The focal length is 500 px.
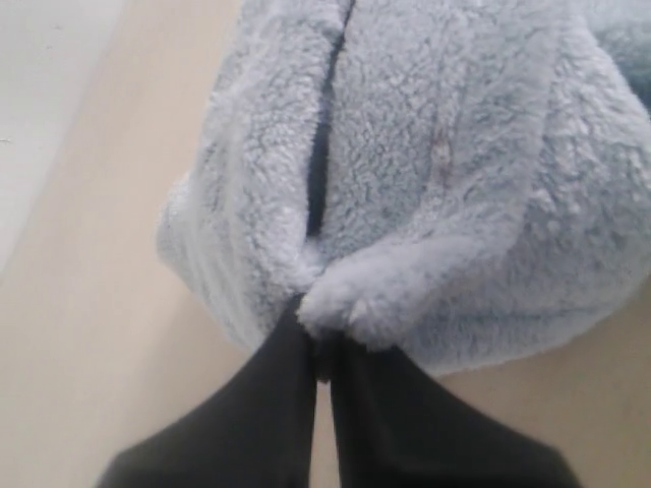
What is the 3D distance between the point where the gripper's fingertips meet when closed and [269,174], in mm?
46

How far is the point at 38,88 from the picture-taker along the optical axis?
1.472ft

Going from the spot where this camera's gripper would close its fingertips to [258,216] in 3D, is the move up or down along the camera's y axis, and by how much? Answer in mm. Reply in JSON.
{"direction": "up", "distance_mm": 33}

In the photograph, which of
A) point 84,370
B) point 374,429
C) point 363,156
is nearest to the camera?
point 374,429

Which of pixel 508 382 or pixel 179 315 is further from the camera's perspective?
pixel 179 315

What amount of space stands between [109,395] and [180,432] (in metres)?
0.296

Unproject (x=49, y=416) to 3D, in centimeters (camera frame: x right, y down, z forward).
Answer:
(-19.7, 14.0, 36.4)

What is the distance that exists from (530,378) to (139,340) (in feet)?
0.775

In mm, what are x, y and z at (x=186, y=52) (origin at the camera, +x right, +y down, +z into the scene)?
(-101, -125, 371)

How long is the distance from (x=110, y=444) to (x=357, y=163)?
0.900 ft

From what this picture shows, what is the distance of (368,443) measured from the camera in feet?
0.198

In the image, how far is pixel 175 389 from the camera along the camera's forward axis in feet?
0.913

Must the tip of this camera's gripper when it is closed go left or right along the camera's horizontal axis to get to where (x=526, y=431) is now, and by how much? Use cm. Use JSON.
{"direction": "right", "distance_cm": 6.3}

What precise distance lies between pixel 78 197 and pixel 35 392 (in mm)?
158

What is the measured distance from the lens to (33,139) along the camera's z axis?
0.466 meters

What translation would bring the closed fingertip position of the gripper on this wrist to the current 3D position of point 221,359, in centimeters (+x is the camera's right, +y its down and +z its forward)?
(-5.5, 4.0, 14.1)

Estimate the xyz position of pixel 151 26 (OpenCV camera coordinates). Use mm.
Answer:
(-144, -163, 423)

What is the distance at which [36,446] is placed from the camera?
0.366 meters

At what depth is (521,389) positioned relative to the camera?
0.540 feet

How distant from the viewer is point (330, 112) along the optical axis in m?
0.124

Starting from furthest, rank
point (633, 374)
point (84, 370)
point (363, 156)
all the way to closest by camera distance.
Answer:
point (84, 370) → point (633, 374) → point (363, 156)

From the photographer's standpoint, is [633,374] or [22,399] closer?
[633,374]

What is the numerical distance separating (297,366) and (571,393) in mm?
112

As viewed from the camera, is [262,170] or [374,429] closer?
[374,429]

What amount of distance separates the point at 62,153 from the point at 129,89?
0.117 m

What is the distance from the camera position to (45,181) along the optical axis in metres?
0.491

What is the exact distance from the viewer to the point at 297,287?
0.116 m
